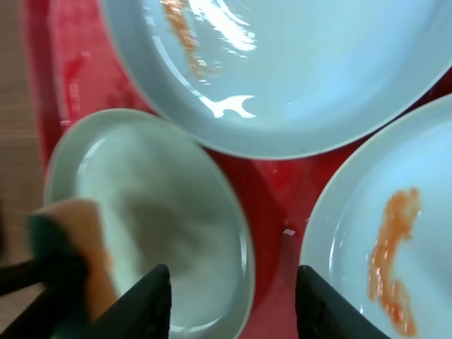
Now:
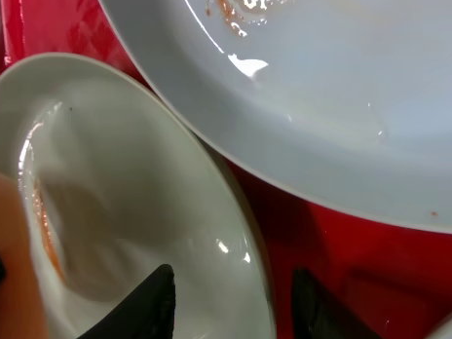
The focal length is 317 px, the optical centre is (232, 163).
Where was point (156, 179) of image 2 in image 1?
[172, 176]
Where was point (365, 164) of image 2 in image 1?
[278, 138]
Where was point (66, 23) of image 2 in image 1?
[104, 93]
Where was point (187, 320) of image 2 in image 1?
[204, 266]
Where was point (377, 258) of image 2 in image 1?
[300, 191]
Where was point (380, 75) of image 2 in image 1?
[277, 93]
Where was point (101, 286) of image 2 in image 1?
[143, 264]
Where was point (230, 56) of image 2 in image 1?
[203, 97]
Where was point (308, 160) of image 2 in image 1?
[250, 141]
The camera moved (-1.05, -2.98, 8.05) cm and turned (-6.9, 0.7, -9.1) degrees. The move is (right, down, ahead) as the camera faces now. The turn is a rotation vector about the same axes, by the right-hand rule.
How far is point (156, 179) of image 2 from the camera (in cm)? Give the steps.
Match in image 1: (172, 176)
Lens distortion: small
With the camera's turn undone = (172, 176) rotated by (6.9, -0.7, 9.1) degrees = (169, 128)
Parallax in y = 128 − 179 = -51 px
Pixels from centre = 128 − 163 = -35 px
Depth = (focal length × move down − pixels from centre × move ahead) ÷ parallax = (317 × (-2.98) − (-35) × 8.05) ÷ (-51) = (-944.66 − (-281.75)) ÷ (-51) = -662.91 ÷ (-51) = 13.0 cm
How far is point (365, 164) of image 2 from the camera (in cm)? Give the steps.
Match in image 1: (278, 138)
Lens distortion: small
With the camera's turn undone = (278, 138) rotated by (6.9, -0.7, 9.1) degrees = (281, 107)
Parallax in x = 281 − 365 = -84 px
Pixels from centre = 281 − 232 = 49 px
Depth = (focal length × move right − pixels from centre × move ahead) ÷ parallax = (317 × (-1.05) − 49 × 8.05) ÷ (-84) = (-332.85 − 394.45) ÷ (-84) = -727.3 ÷ (-84) = 8.7 cm
